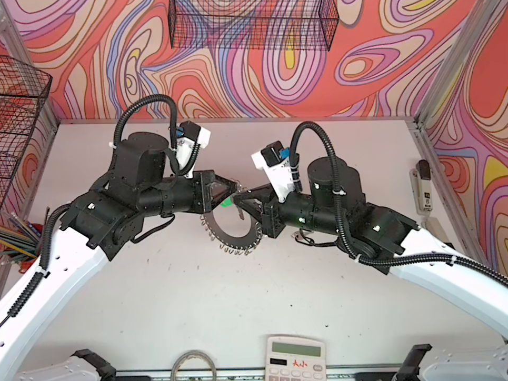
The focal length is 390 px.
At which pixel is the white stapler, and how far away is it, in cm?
(422, 174), 105.7 cm
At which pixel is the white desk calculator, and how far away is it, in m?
(295, 380), 0.750 m
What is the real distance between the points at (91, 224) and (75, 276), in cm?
6.3
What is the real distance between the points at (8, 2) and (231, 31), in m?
0.57
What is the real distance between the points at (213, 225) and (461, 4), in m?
0.86
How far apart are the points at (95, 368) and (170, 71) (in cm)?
79.5
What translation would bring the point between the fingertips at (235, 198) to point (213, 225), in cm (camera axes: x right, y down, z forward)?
-4.0, 5.8, 5.3
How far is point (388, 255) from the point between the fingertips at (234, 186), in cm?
27.3
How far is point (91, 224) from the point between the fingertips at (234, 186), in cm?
27.3
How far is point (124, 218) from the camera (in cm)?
49.7
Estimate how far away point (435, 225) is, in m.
0.96
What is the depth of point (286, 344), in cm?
77.6
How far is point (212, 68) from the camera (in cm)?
114.9
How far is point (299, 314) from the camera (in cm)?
85.4
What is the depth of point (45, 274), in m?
0.44
